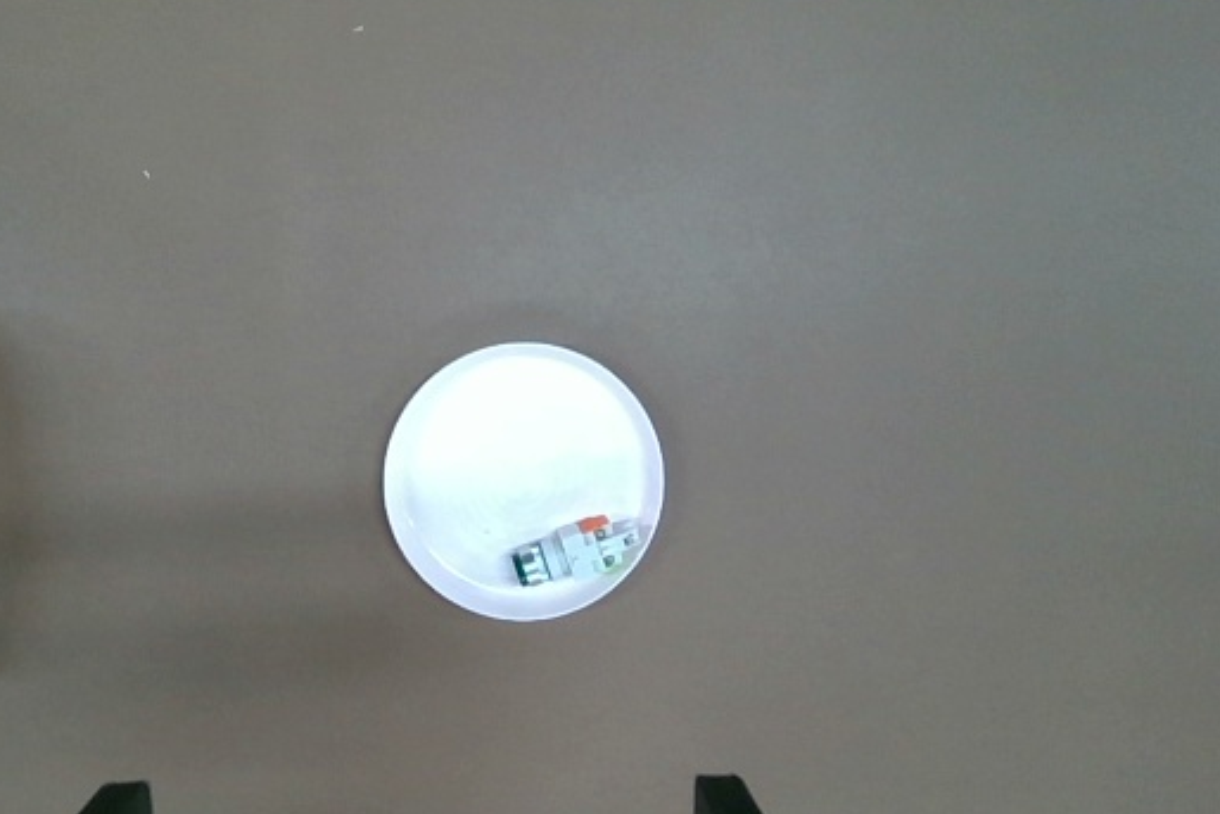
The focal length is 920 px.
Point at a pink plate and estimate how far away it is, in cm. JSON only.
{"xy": [504, 459], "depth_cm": 61.7}
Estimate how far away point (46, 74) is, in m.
0.59
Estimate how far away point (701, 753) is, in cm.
64.5
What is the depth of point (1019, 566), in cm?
62.9
